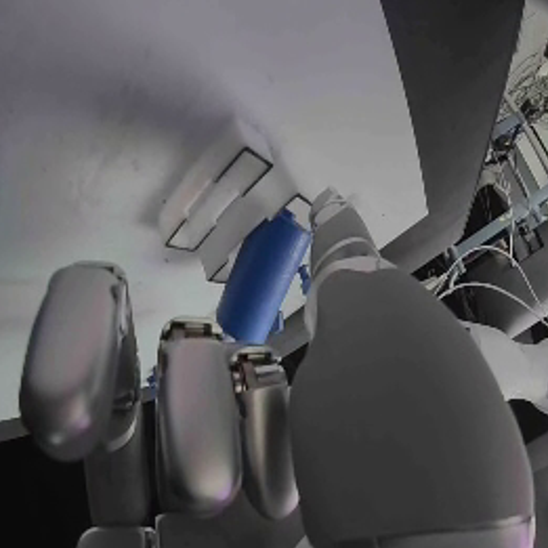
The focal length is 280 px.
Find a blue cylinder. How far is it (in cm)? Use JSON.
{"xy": [269, 257], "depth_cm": 13.4}
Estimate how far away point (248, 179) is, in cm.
11.5
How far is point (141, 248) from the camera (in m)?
0.133
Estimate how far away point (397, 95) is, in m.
0.127
